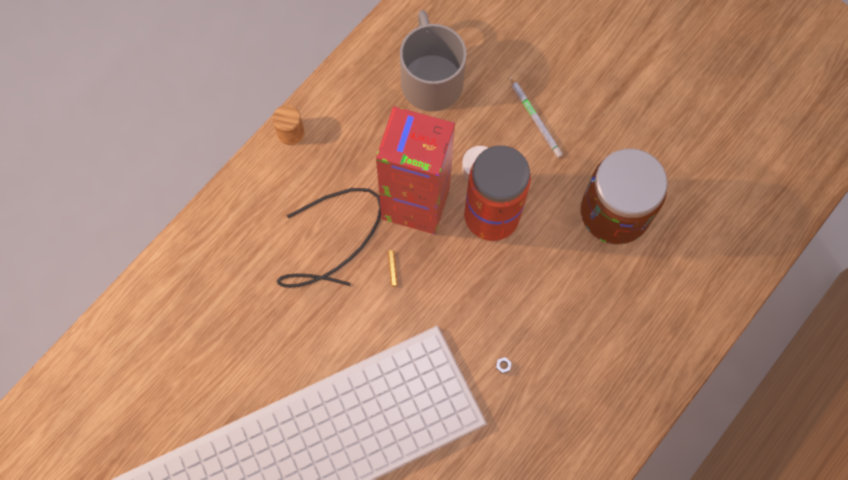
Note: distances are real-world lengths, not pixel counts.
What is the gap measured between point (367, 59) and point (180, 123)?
819mm

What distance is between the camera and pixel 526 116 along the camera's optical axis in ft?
4.375

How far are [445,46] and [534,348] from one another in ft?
1.306

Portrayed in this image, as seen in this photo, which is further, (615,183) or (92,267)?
(92,267)

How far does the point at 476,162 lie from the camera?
115.2 centimetres

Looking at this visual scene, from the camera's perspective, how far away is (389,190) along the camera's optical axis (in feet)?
3.872

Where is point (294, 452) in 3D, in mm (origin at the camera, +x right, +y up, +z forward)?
(-147, -242, 1186)

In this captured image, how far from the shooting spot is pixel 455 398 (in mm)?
1206

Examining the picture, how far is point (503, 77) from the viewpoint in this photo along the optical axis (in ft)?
4.430

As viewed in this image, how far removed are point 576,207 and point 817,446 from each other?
402 mm

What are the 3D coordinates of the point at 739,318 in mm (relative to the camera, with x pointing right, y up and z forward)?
(380, -95, 1254)

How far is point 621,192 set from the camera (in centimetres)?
118.6

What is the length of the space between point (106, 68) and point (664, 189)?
4.348 ft

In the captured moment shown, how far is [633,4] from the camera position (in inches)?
54.50

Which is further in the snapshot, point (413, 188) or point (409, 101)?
point (409, 101)

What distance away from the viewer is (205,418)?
1214mm

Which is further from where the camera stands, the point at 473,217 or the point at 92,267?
the point at 92,267

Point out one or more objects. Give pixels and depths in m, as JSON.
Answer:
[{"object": "jar", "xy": [624, 196], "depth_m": 1.185}, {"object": "box", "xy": [415, 169], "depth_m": 1.095}]
